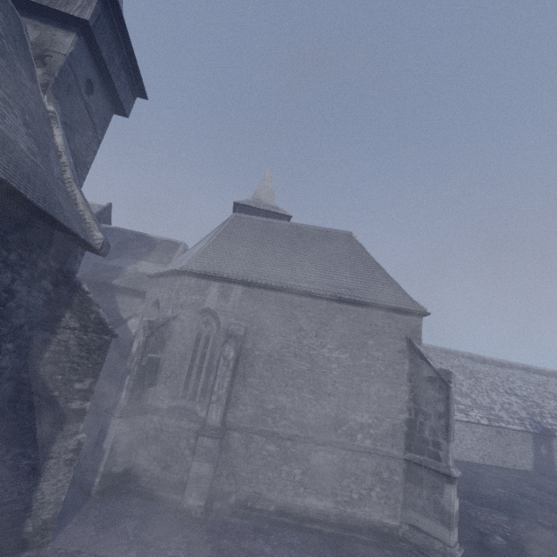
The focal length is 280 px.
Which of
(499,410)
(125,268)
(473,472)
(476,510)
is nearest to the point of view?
(476,510)

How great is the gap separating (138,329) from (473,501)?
17444 mm

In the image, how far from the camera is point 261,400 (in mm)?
10258

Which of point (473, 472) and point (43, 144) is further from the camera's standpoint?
point (473, 472)

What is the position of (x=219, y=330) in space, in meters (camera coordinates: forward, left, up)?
(10.99, 2.32, -2.04)

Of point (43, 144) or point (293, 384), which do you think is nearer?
point (43, 144)

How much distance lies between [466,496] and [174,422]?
15031 mm

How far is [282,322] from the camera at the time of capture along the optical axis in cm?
1103

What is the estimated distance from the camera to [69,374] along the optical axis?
6.85 m

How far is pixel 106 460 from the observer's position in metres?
8.68

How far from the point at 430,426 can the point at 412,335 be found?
3.12 meters

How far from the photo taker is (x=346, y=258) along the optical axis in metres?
13.6

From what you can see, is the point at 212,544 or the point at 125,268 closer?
the point at 212,544

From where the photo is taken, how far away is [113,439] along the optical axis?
884 centimetres

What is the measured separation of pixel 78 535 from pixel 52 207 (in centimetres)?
787

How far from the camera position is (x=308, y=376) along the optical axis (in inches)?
412

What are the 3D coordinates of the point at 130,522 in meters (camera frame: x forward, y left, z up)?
(7.65, 4.08, -6.71)

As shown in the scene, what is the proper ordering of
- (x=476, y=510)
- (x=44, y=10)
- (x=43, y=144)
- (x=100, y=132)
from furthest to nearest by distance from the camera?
(x=476, y=510) > (x=100, y=132) > (x=44, y=10) > (x=43, y=144)

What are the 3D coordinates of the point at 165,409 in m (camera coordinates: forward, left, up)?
(10.16, 4.11, -4.78)

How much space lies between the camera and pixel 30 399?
636 cm

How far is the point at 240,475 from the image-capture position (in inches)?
373

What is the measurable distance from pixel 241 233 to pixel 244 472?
401 inches

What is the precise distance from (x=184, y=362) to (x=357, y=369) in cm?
665
